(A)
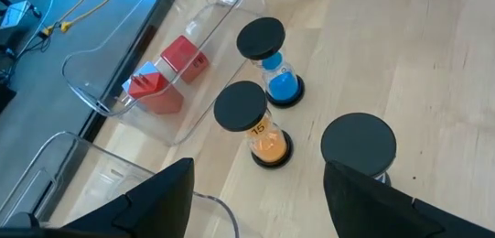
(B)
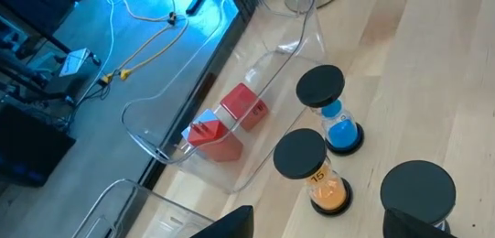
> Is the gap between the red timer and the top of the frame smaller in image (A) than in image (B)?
Yes
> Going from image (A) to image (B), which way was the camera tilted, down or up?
Up
